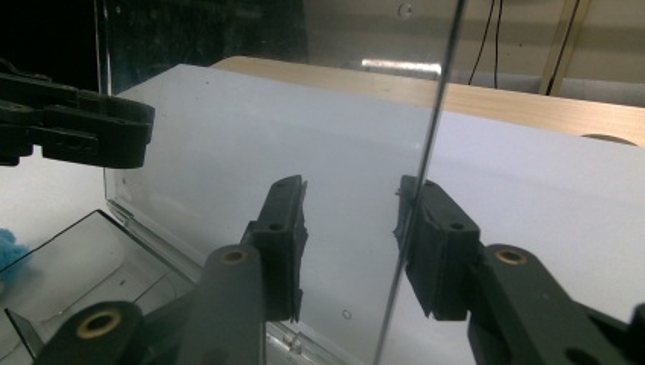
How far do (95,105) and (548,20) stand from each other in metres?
1.360

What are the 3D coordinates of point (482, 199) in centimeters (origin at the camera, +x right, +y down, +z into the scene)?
(10.5, 1.2, 21.4)

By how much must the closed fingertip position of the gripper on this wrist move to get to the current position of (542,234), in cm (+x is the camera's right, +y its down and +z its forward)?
(11.7, 2.4, 7.5)

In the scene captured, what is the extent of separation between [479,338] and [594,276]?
14.2cm

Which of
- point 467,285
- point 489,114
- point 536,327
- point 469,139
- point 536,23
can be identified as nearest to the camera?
point 536,327

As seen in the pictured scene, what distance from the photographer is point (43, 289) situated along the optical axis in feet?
0.593

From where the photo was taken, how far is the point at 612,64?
108.2cm

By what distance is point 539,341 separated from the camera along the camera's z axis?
4.8cm

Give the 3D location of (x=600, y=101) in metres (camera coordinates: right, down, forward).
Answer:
(0.984, -0.286, 1.160)

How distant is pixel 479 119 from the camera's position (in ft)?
0.931

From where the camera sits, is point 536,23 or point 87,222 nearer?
point 87,222

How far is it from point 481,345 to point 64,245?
209 millimetres

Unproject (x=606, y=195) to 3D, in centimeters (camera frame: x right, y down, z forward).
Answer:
(17.5, 0.8, 20.2)

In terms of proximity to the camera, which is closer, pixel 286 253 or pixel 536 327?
pixel 536 327

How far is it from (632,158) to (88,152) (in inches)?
12.76

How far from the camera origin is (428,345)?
150 millimetres

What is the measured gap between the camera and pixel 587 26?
105.4cm

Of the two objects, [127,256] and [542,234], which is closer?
[542,234]

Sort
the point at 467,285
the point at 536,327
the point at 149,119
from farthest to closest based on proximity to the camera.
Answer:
the point at 149,119 > the point at 467,285 > the point at 536,327

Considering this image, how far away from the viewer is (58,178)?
31.0 centimetres

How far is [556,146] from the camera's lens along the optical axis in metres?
0.242

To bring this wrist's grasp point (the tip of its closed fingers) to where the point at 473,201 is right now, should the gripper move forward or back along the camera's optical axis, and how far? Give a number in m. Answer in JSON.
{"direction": "forward", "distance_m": 0.102}

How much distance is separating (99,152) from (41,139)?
2.1 centimetres

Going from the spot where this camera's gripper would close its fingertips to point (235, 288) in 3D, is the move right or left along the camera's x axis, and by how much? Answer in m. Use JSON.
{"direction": "left", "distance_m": 0.025}

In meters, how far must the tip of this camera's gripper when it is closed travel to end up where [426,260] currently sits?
0.038

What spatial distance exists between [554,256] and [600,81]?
1319 mm

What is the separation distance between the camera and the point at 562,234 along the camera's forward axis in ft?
0.607
